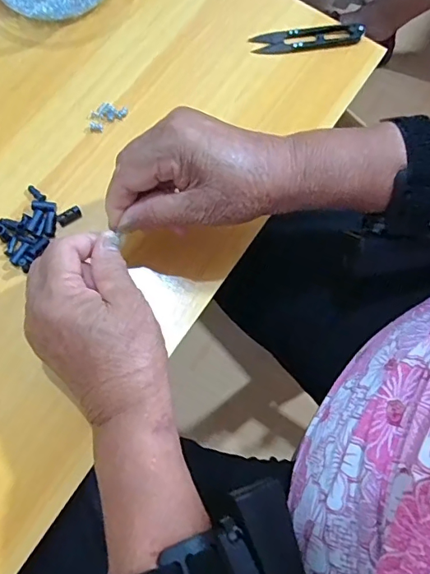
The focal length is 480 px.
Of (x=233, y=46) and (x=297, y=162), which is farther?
(x=233, y=46)

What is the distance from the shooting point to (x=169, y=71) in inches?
15.79

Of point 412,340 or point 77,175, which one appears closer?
point 412,340

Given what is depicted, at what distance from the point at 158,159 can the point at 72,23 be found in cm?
22.2

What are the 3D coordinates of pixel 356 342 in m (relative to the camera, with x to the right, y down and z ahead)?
(0.118, 0.046, 0.414)

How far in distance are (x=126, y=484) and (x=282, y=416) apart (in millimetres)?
628

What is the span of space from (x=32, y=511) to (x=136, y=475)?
4.47 inches

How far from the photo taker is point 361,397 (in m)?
0.308

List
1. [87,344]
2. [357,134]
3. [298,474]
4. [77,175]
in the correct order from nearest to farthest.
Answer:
[87,344], [357,134], [298,474], [77,175]

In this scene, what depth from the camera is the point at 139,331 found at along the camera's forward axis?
27.3 centimetres

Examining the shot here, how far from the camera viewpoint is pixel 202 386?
83.1cm

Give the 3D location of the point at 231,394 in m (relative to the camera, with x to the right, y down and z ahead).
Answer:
(0.026, 0.183, 0.836)

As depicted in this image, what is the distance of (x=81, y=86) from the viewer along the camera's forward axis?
0.387 metres

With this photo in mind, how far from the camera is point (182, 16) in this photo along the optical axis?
42.2cm

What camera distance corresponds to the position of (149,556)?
22.7 cm

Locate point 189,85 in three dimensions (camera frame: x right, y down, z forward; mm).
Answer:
(-22, -173, 400)

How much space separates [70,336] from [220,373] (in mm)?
590

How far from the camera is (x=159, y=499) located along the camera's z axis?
23.9 cm

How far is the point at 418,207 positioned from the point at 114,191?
18.9 cm

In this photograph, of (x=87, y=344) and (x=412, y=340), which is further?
(x=412, y=340)

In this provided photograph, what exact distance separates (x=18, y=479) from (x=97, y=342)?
125 mm

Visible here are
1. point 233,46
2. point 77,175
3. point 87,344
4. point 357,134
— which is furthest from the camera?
point 233,46

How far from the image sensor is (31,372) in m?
0.332
